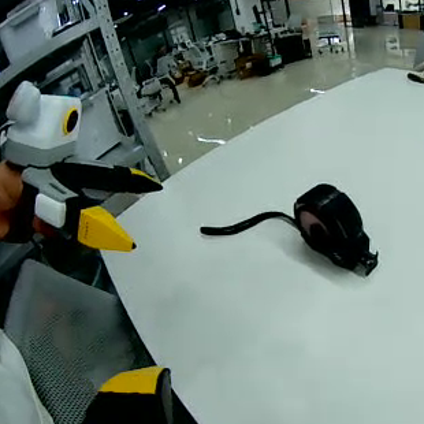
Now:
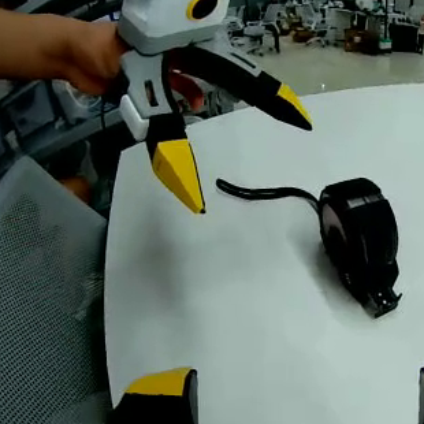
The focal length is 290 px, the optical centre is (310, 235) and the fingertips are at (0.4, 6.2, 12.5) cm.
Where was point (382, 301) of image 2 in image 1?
[366, 262]
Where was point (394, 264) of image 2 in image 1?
[363, 234]
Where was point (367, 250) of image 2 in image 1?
[344, 229]
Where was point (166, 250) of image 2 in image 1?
[183, 294]
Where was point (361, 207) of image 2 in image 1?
[328, 203]
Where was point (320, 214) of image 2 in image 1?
[298, 221]
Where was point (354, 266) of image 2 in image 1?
[338, 244]
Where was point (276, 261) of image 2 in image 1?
[276, 267]
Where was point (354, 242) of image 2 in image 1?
[333, 227]
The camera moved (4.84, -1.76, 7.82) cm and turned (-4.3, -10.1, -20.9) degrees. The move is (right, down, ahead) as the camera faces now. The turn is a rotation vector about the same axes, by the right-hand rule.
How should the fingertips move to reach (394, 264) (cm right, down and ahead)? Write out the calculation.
Match in image 1: (363, 234)
Lens distortion: too large to triangulate
Depth by eye ≈ 23.9 cm
Right of the camera ≈ 7.2 cm
Down from the camera ≈ 2.5 cm
Offset = (right, down, depth) - fingertips = (7.2, 2.5, 23.9) - (0.4, 6.2, 12.5) = (6.8, -3.7, 11.4) cm
If I closed now, would that point be between the fingertips? no
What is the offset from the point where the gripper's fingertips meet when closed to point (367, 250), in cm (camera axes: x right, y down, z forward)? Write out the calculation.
Match in image 1: (344, 229)
Lens distortion: small
Corrected for the turn = (344, 229) rotated by (4.3, 10.1, 20.9) degrees = (400, 230)
Parallax in x = 400 - 367 = 33 px
Pixels from centre = 400 - 310 = 90 px
Depth = (focal length · move right - pixels from centre · move ahead) / parallax = (290 · 4.84 - 90 · 7.82) / 33 = (1403.6 - 703.8) / 33 = 699.8 / 33 = 21.2 cm
Right of the camera = (x - centre x) · depth / focal length = (367 - 310) · 21.2 / 290 = 4.2 cm
Down from the camera = (y - centre y) · depth / focal length = (250 - 235) · 21.2 / 290 = 1.1 cm
Offset = (right, down, depth) - fingertips = (4.2, 1.1, 21.2) - (0.4, 6.2, 12.5) = (3.8, -5.1, 8.7) cm
If I closed now, would that point be between the fingertips? no
